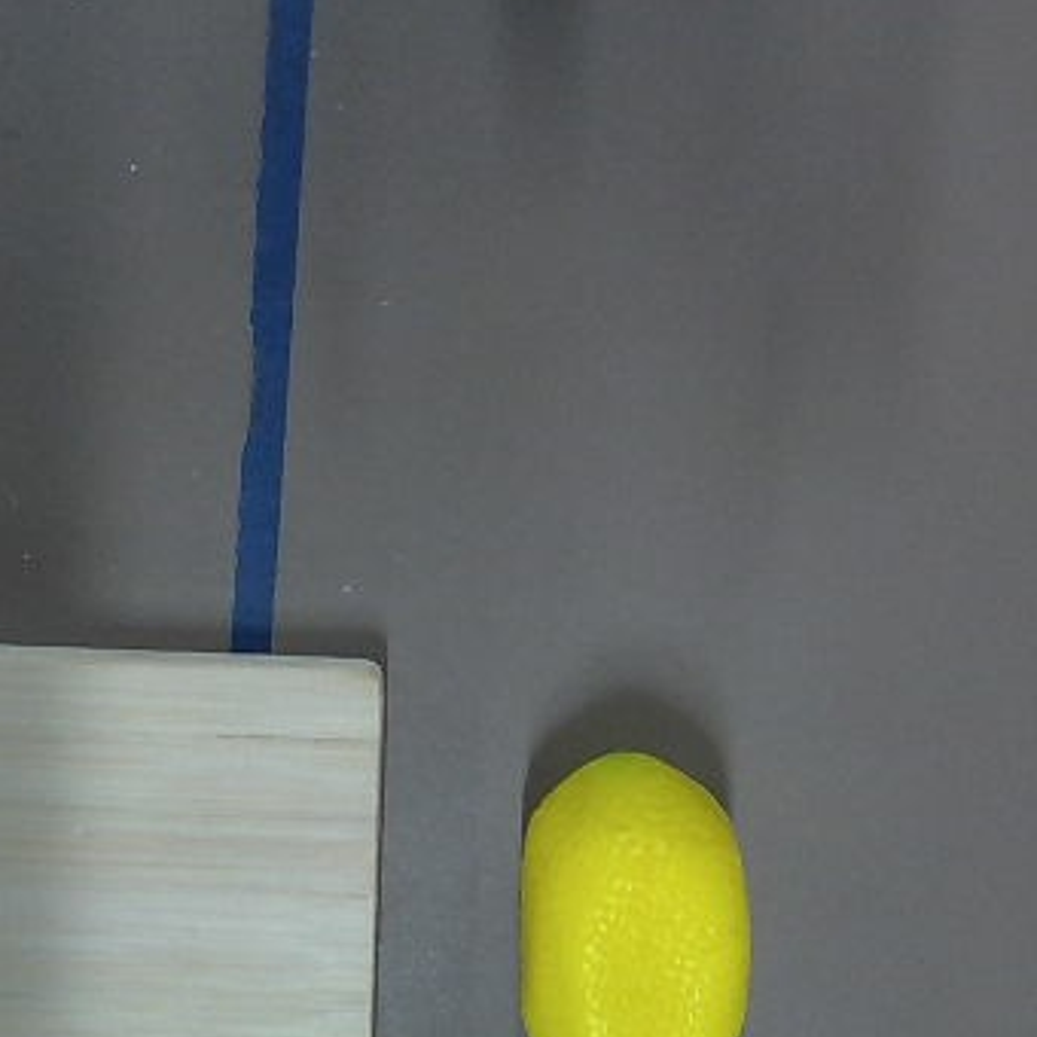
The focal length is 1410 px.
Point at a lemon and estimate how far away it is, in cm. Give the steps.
Pixel: (632, 867)
Edge pixels: (523, 937), (748, 937)
Size in the image = 748 - 523 = 225 px
Real size: about 5.0 cm
Depth = focal length * real size / size in the image = 1410 * 5.0 / 225 = 31.3 cm
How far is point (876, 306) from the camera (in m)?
0.335
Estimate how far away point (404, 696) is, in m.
0.344
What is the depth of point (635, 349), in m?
0.335
